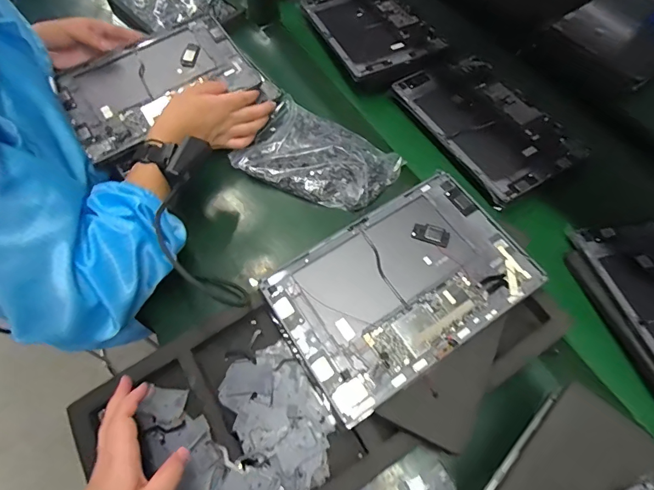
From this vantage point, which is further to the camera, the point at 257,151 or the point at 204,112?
the point at 257,151

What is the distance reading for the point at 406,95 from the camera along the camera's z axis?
60.9 cm

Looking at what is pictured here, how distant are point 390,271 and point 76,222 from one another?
0.30 m

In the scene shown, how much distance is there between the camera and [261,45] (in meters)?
0.69

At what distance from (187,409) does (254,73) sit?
17.53 inches

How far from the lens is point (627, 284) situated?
47.0 centimetres

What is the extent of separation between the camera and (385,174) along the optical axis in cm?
54.8

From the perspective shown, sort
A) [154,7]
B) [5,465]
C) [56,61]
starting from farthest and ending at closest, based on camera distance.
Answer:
[5,465]
[154,7]
[56,61]

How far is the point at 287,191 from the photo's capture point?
1.808ft

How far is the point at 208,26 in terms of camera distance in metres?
0.61

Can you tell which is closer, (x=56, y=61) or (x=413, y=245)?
(x=413, y=245)

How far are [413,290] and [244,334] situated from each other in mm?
189

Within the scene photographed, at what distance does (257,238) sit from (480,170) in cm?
51.9

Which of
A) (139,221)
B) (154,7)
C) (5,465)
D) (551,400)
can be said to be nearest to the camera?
(551,400)

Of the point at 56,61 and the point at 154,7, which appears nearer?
the point at 56,61

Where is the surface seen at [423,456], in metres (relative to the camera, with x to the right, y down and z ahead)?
(0.096, 0.212, 0.408)

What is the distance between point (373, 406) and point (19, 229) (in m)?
0.33

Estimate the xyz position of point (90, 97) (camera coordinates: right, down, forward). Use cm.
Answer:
(-31.9, -19.9, 55.1)

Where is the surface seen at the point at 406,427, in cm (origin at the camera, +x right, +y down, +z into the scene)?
(7.2, 16.6, 37.1)

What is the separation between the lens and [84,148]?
51.9 cm

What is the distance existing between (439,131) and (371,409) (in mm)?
391

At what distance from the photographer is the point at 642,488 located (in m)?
0.30

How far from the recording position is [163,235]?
43.3cm
